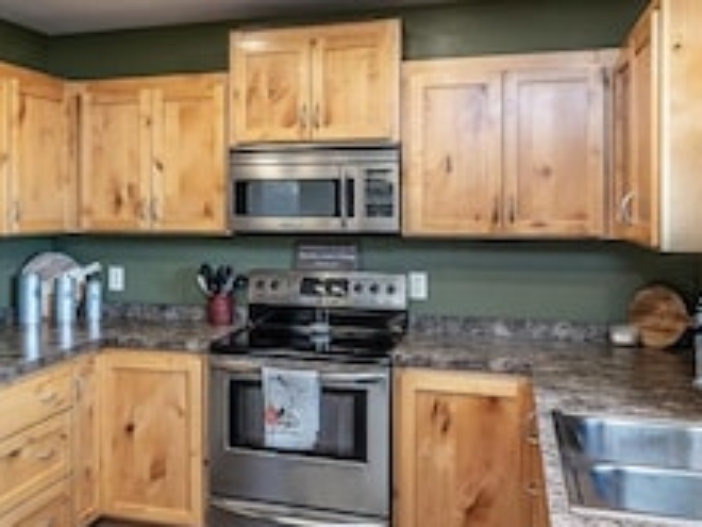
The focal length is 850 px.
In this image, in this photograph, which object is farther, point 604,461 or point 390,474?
point 390,474

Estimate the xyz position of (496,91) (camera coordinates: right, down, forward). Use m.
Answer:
(0.56, -0.72, 3.71)

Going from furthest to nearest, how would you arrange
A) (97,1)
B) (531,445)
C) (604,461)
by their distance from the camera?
(97,1) > (531,445) > (604,461)

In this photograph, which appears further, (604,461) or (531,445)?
(531,445)

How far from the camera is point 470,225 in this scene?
377 cm

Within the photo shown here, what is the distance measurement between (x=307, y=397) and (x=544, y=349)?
100cm

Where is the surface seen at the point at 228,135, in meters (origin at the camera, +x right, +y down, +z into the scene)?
(-0.59, -0.59, 3.88)

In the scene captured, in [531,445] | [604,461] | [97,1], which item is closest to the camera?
[604,461]

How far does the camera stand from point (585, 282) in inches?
157

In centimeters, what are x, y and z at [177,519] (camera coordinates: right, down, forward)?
(-78, 112, 365)

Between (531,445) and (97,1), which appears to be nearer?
(531,445)

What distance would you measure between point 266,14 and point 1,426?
2.28 metres

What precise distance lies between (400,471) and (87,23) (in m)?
2.59

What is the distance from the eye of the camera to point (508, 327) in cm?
403

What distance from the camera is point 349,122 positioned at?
374 cm

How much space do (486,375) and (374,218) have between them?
840mm

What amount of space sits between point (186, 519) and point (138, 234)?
148 cm

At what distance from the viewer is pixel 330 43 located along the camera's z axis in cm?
374

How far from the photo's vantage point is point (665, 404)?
270 cm

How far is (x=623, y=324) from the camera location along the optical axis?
12.9 ft

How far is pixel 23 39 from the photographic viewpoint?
13.5ft

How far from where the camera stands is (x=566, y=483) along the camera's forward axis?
2.02m

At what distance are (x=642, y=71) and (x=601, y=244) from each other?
1.28 metres
